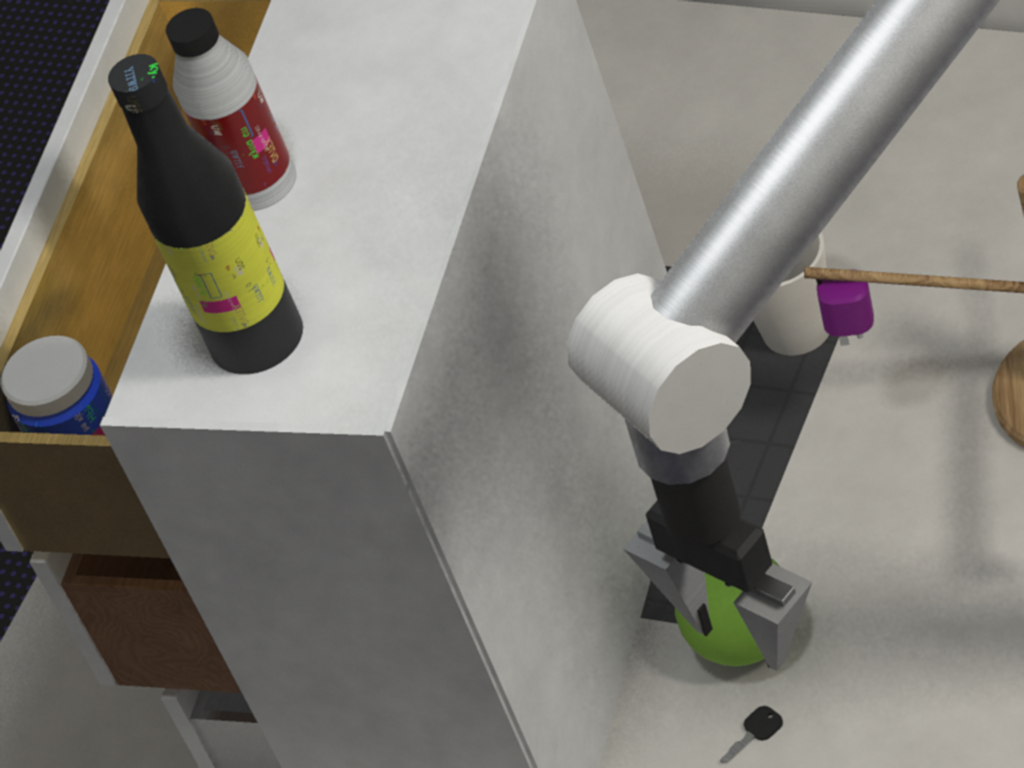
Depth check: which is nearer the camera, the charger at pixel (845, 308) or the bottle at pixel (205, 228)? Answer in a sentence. Depth-wise, of the charger at pixel (845, 308) and the bottle at pixel (205, 228), the nearer is the bottle.
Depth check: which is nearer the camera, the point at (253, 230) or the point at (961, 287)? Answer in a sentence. Depth-wise, of the point at (253, 230) and the point at (961, 287), the nearer is the point at (253, 230).
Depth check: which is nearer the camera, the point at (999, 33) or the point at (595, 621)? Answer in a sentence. Depth-wise, of the point at (999, 33) and the point at (595, 621), the nearer is the point at (595, 621).
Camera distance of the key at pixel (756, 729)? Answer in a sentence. From where the picture was taken, the key at pixel (756, 729) is about 8.2 feet away.
